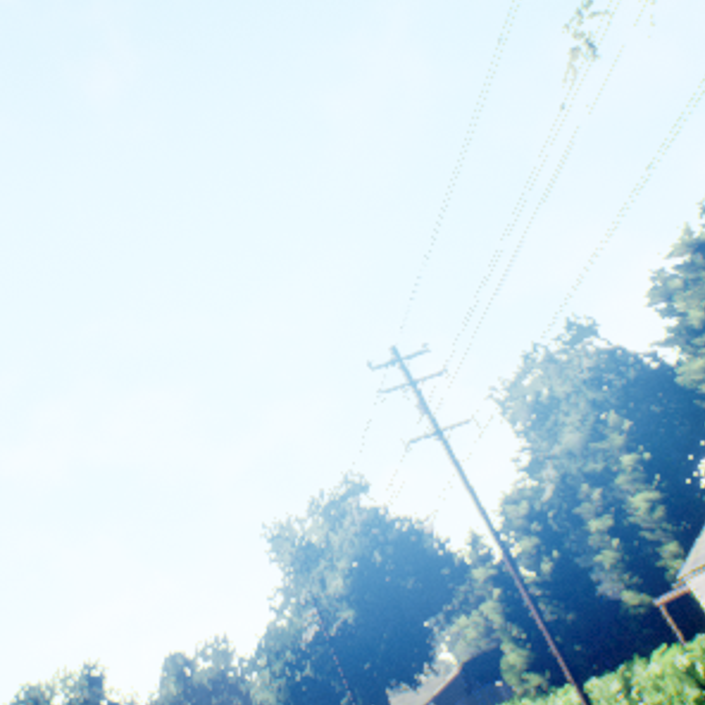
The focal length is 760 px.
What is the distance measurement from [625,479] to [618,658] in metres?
13.8

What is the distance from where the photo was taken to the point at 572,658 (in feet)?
176

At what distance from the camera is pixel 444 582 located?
80.7 metres

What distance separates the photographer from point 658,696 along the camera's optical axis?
1817 centimetres

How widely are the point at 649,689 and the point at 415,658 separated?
53.2m

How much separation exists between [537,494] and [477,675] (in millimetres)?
16298

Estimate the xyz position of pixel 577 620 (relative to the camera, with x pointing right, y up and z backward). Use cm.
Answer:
(1443, -1756, -5448)

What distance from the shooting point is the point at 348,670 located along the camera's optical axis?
68885mm

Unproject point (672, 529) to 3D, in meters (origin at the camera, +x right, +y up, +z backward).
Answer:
(22.33, -12.38, -58.99)

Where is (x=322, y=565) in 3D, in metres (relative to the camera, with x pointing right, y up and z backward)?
(-3.16, -18.30, -68.14)

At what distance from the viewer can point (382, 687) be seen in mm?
67783

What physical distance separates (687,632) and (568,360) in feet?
82.7

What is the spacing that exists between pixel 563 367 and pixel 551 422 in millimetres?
5137

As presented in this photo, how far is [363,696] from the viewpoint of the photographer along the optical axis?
6783cm

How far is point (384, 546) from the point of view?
247 feet

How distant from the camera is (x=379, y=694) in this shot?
67.1 metres

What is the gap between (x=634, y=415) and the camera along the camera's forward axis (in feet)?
241
